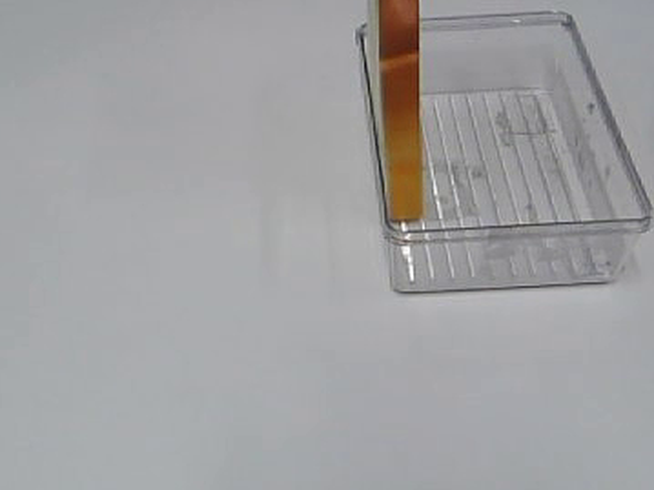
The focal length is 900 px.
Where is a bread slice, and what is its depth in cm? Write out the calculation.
Pixel: (390, 50)
Endpoints: (371, 75), (418, 74)
Apparent size = √((418 − 371)² + (75 − 74)²) = 47 px
Actual size ≈ 2.5 cm
Depth = focal length × actual size ÷ apparent size = 900 × 2.5 ÷ 47 = 47.9 cm
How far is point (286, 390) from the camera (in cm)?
43.9
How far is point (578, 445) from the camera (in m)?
0.416
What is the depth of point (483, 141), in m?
0.560
